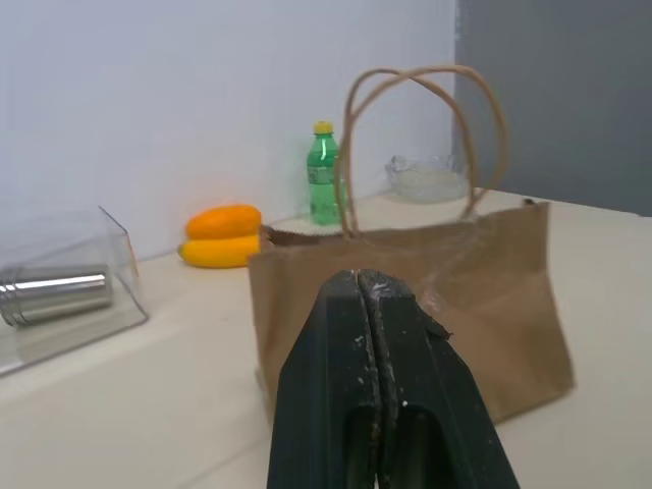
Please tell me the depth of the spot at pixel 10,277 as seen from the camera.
39.2 cm
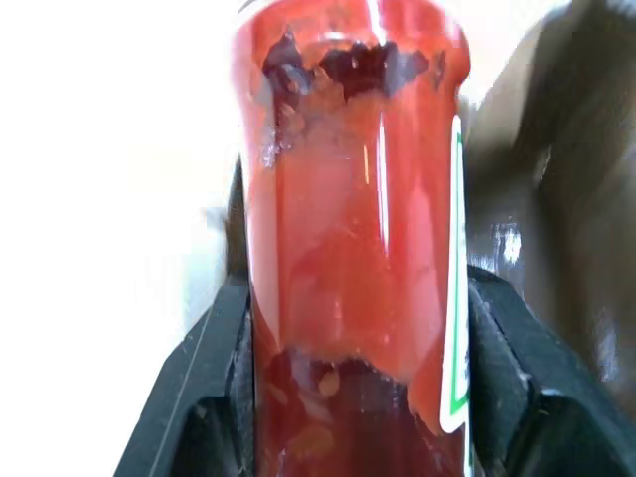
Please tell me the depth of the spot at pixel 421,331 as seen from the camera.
6.1 cm
